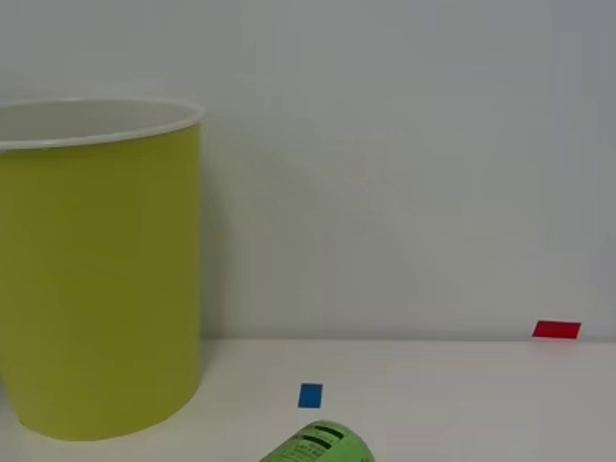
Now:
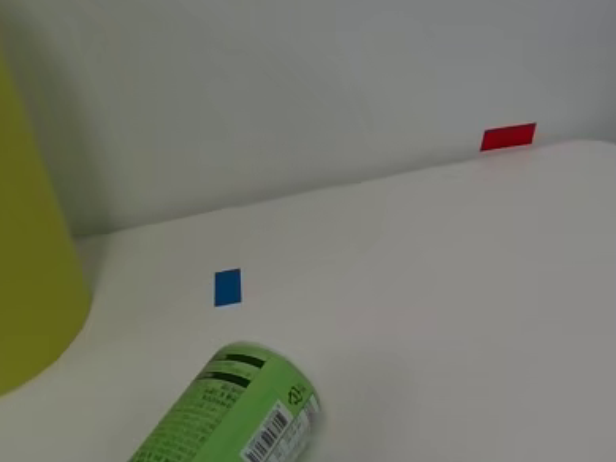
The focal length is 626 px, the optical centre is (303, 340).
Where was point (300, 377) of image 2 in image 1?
[368, 454]
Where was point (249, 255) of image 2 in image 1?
[331, 376]
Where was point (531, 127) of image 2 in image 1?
[576, 325]
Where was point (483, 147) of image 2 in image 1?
[536, 334]
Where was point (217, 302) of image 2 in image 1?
[300, 405]
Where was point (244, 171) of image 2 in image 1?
[339, 314]
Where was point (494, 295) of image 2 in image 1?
[529, 441]
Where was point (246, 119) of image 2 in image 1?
[350, 274]
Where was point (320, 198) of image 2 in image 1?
[395, 346]
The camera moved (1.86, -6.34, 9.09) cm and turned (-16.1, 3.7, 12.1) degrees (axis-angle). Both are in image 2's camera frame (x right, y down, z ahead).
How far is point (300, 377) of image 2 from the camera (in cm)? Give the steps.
In image 1: (368, 454)
Lens distortion: small
Without the rotation = (368, 454) rotated by (16.1, -3.7, -12.1) degrees = (331, 266)
Disparity in y = 266 - 377 = -111 px
Pixels from centre = 266 - 340 = -74 px
Depth = (focal length × move down - pixels from centre × move ahead) / disparity = (626 × (-6.34) - (-74) × 9.09) / (-111) = (-3968.84 - (-672.66)) / (-111) = -3296.18 / (-111) = 29.7 cm
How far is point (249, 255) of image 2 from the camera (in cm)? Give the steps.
In image 1: (331, 376)
Lens distortion: small
Without the rotation = (331, 376) rotated by (16.1, -3.7, -12.1) degrees = (279, 196)
Disparity in y = 196 - 255 = -59 px
Pixels from centre = 196 - 340 = -144 px
Depth = (focal length × move down - pixels from centre × move ahead) / disparity = (626 × (-6.34) - (-144) × 9.09) / (-59) = (-3968.84 - (-1308.96)) / (-59) = -2659.88 / (-59) = 45.1 cm
